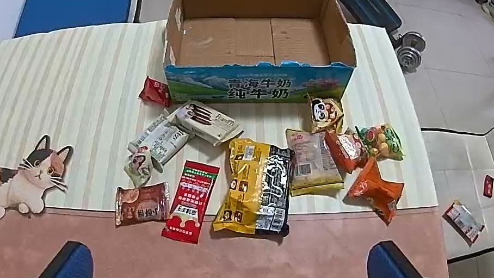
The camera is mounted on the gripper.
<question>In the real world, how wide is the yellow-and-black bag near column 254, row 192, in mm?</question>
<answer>88mm</answer>
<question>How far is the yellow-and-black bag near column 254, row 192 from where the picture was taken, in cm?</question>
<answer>46.0cm</answer>
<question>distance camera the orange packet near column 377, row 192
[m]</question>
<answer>0.459m</answer>
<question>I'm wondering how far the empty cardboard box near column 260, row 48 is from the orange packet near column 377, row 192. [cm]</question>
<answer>32.6cm</answer>
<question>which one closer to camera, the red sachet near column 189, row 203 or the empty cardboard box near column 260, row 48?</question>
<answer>the red sachet</answer>
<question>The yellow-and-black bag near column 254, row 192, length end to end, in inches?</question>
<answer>5.4in</answer>
